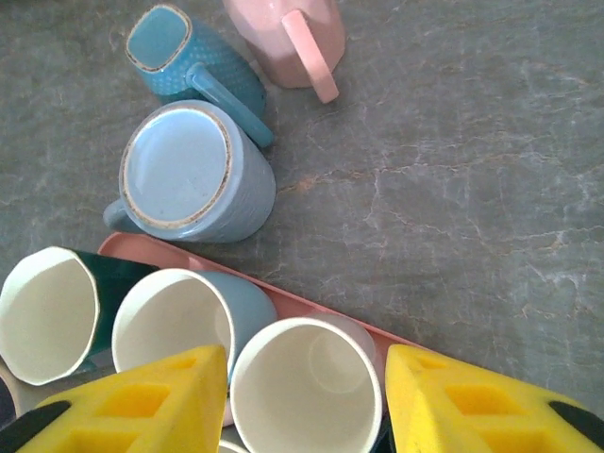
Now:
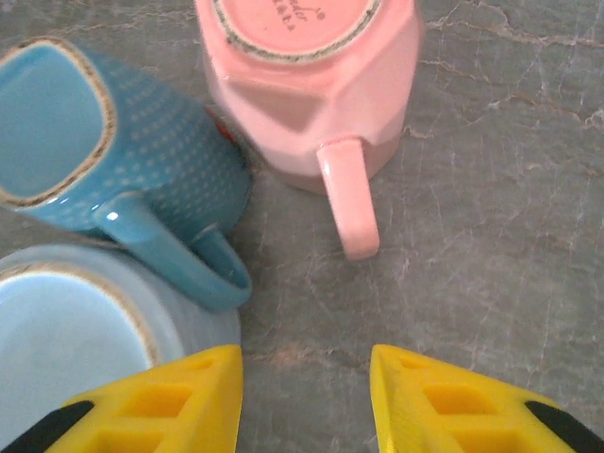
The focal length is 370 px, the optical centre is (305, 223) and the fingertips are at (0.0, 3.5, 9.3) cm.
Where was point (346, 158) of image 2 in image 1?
[295, 20]
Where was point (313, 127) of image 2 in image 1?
[275, 4]
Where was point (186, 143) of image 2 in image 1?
[223, 47]
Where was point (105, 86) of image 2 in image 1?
[185, 14]
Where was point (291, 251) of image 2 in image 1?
[295, 124]
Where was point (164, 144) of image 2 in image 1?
[213, 42]
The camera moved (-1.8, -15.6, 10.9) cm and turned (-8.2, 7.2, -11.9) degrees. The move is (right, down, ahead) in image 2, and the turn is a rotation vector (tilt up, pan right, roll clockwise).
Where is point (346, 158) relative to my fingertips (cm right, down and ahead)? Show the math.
In image 1: (295, 20)
Lens distortion: small
Without the rotation = (295, 20) rotated by (8.2, -7.2, 11.9) degrees = (298, -59)
Disparity in y = -59 − 158 = -217 px
Pixels from centre = -59 − 223 = -282 px
Depth = (focal length × move down − pixels from centre × move ahead) ÷ disparity = (370 × (-15.6) − (-282) × 10.9) ÷ (-217) = (-5772 − (-3073.8)) ÷ (-217) = -2698.2 ÷ (-217) = 12.4 cm
Right of the camera = (x − centre x) × depth ÷ focal length = (346 − 305) × 12.4 ÷ 370 = 1.4 cm
Down from the camera = (y − centre y) × depth ÷ focal length = (158 − 223) × 12.4 ÷ 370 = -2.2 cm
From the fingertips = (right, down, depth) − fingertips = (1.4, -2.2, 12.4) − (0.0, 3.5, 9.3) = (1.4, -5.7, 3.1) cm
Between the fingers? no
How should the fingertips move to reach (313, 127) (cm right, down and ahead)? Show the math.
In image 1: (275, 4)
Lens distortion: small
Without the rotation = (275, 4) rotated by (8.2, -7.2, 11.9) degrees = (280, -84)
Disparity in y = -84 − 127 = -211 px
Pixels from centre = -84 − 223 = -307 px
Depth = (focal length × move down − pixels from centre × move ahead) ÷ disparity = (370 × (-15.6) − (-307) × 10.9) ÷ (-211) = (-5772 − (-3346.3)) ÷ (-211) = -2425.7 ÷ (-211) = 11.5 cm
Right of the camera = (x − centre x) × depth ÷ focal length = (313 − 305) × 11.5 ÷ 370 = 0.2 cm
Down from the camera = (y − centre y) × depth ÷ focal length = (127 − 223) × 11.5 ÷ 370 = -3.0 cm
From the fingertips = (right, down, depth) − fingertips = (0.2, -3.0, 11.5) − (0.0, 3.5, 9.3) = (0.2, -6.5, 2.2) cm
Between the fingers? no
